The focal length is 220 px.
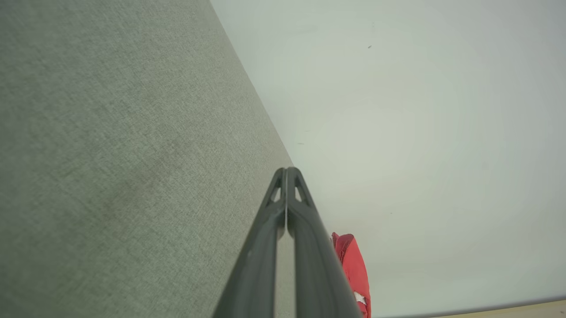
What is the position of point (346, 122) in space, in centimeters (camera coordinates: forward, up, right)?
(60.3, 13.3, 17.6)

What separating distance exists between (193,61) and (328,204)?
65.7 cm

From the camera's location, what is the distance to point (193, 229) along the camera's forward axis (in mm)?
170

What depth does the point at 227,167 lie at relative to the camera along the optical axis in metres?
0.229

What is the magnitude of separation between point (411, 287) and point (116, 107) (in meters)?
1.224

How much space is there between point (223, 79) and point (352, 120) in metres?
0.418

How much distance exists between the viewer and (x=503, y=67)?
1.604 ft

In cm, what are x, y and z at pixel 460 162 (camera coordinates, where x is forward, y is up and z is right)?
(64.1, 2.1, 54.0)

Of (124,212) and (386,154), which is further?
(386,154)

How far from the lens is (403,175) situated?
0.687m

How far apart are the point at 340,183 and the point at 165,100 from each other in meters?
0.630

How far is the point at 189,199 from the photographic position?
0.173 m

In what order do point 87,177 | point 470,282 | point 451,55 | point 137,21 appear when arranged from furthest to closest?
point 470,282 → point 451,55 → point 137,21 → point 87,177

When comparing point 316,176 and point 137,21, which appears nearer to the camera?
point 137,21

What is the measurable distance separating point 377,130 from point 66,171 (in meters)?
0.642

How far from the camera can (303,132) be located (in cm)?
62.8

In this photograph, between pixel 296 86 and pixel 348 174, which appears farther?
pixel 348 174

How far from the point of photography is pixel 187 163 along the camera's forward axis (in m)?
0.180

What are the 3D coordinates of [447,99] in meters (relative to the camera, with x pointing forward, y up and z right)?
(0.547, 0.186, 0.429)

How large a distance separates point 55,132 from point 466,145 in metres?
0.829

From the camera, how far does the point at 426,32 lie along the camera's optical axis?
0.470m

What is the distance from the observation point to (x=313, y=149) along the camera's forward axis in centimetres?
65.8

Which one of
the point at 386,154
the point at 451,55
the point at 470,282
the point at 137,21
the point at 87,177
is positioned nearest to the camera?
the point at 87,177
